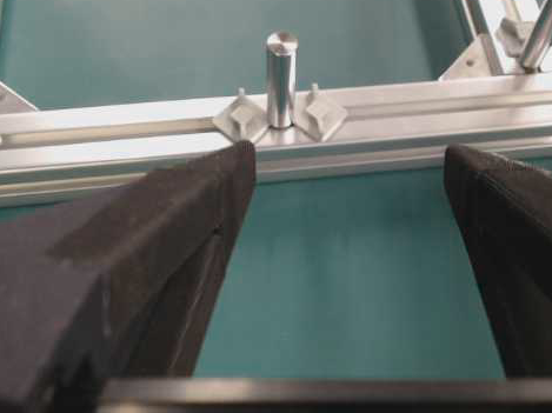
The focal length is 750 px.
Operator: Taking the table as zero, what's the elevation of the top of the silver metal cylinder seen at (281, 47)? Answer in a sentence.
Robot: It reaches 8.2 cm.
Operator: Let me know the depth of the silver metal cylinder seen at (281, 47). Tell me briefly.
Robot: 29.0 cm or so.
